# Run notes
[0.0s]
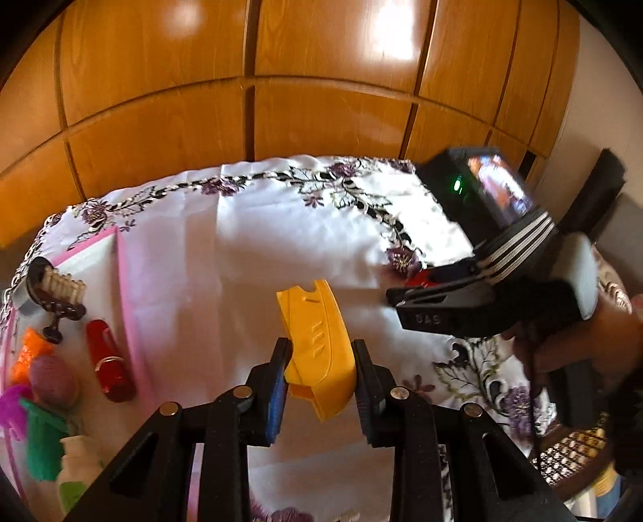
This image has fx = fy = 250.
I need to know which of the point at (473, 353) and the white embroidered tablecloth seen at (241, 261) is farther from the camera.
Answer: The white embroidered tablecloth seen at (241, 261).
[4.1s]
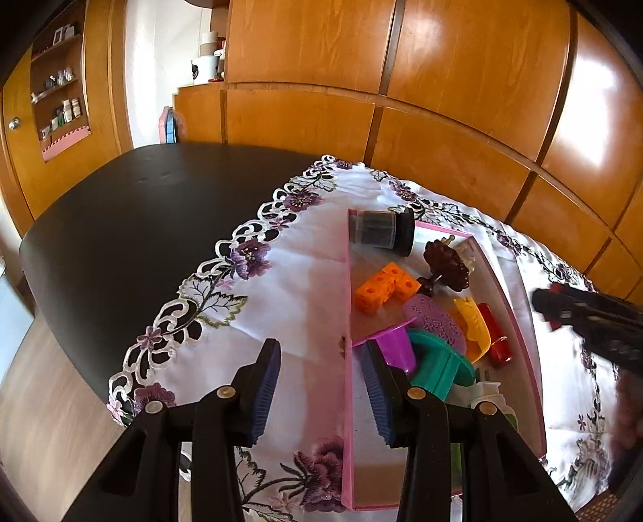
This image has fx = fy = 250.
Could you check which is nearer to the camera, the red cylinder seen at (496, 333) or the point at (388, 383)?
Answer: The point at (388, 383).
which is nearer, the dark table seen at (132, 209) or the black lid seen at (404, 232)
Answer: The black lid.
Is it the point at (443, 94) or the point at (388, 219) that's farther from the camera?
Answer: The point at (443, 94).
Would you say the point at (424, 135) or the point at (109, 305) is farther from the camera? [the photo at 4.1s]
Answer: The point at (424, 135).
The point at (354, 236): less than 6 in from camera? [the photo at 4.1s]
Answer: No.
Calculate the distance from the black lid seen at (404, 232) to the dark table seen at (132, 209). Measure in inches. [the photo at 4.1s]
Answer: 16.8 in.
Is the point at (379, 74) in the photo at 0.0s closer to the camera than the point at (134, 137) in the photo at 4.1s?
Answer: Yes.
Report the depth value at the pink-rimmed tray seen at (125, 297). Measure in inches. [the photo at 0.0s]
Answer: 6.1 in.
